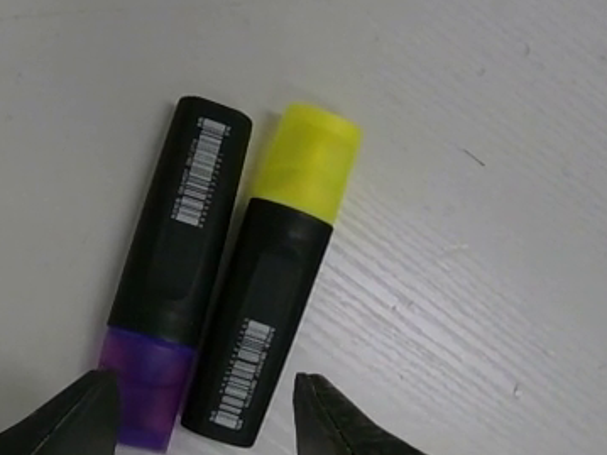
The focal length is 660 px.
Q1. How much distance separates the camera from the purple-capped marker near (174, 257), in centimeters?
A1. It's about 19.2 cm away.

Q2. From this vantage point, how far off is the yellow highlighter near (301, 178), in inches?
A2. 7.8 in, roughly.

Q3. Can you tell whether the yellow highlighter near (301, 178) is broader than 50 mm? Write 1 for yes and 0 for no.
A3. 0

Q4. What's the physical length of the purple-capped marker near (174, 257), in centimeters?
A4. Roughly 10.3 cm.

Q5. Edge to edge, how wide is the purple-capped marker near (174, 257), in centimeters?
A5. I'd estimate 2.6 cm.

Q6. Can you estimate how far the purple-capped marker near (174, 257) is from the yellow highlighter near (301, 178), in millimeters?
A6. Approximately 45 mm.

